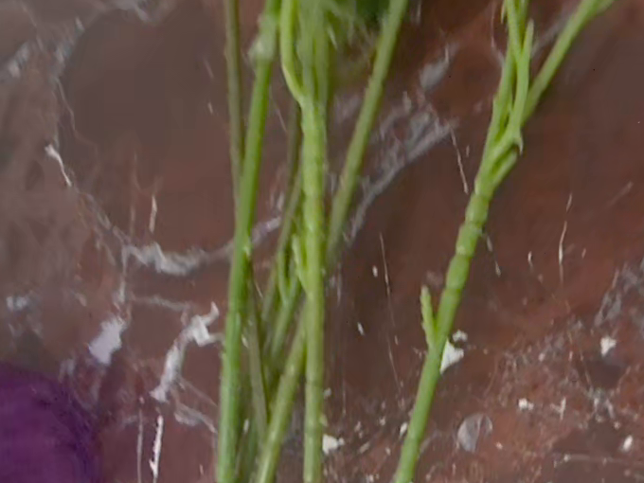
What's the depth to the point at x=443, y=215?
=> The point at x=443, y=215 appears at a camera distance of 8.3 in.
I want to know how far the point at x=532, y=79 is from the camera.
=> The camera sees the point at x=532, y=79 at a depth of 7.7 in.
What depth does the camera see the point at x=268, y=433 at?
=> By my estimate, the point at x=268, y=433 is 7.7 in from the camera.
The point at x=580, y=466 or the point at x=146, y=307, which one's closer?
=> Comparing the point at x=146, y=307 with the point at x=580, y=466, the nearer to the camera is the point at x=580, y=466.
